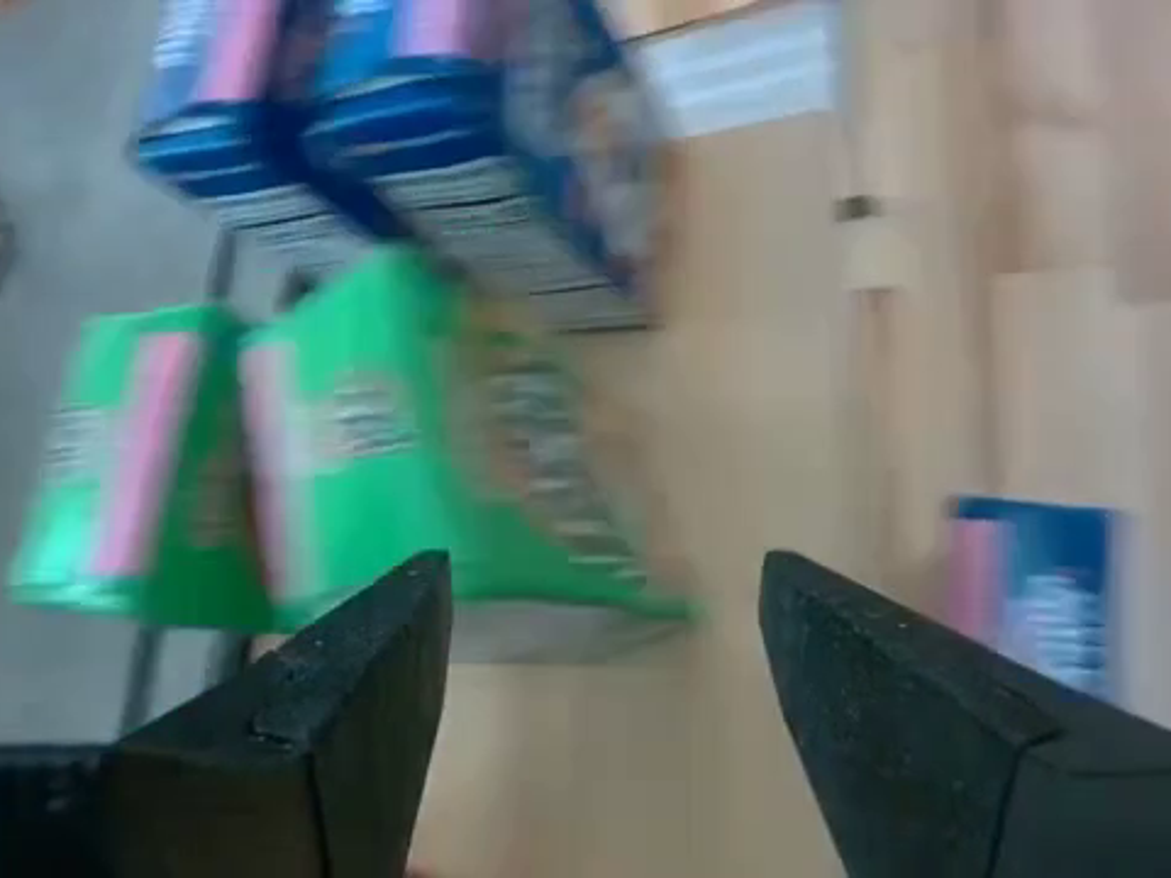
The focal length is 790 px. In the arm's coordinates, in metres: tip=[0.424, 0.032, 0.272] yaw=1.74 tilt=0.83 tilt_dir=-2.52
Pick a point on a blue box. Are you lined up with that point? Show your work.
Blue box: pixel (484, 118)
Going straight down, the gripper lands at: (837, 699)
Gap right in the image: about -0.028 m
Gap up in the image: about 0.103 m
Image right, in the arm's axes = (cos(yaw), sin(yaw)) = (cos(1.74), sin(1.74)) = (-0.168, 0.986)
Image up, in the arm's axes = (-sin(yaw), cos(yaw)) = (-0.986, -0.168)
Move = gap right * image right + gap up * image up = -0.028 * (-0.168, 0.986) + 0.103 * (-0.986, -0.168) = (-0.097, -0.045) m
Goal = tip + move = (0.424, 0.032) + (-0.097, -0.045) = (0.327, -0.013) m
Distance to move = sqrt((-0.097)^2 + (-0.045)^2) = 0.107 m
Lined up (within 0.02 m)? 0.107 >= 0.02, so no
